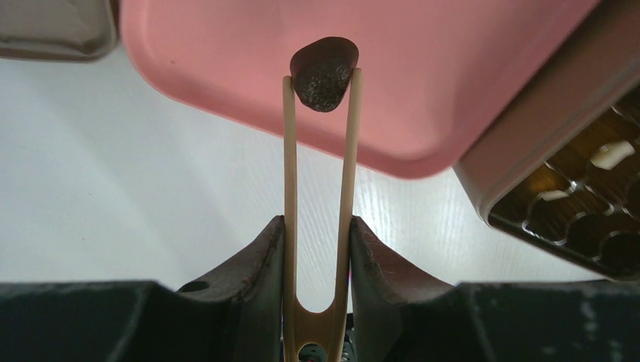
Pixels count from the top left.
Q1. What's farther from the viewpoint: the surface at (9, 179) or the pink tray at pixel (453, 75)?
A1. The surface at (9, 179).

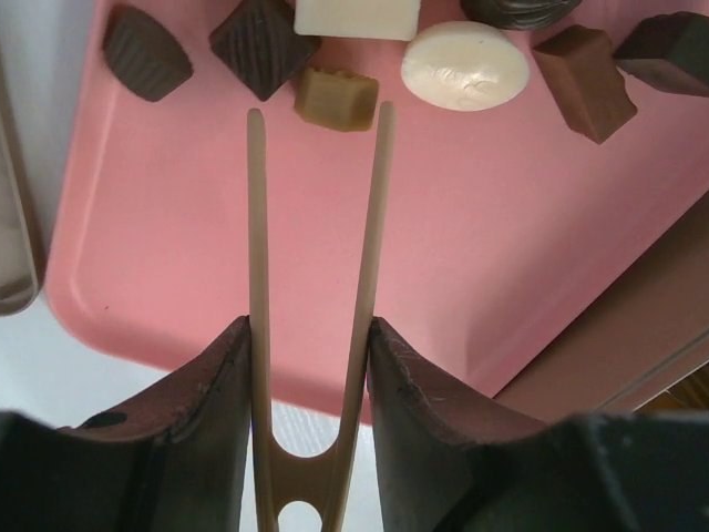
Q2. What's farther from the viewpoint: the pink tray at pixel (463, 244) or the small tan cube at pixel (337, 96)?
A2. The pink tray.

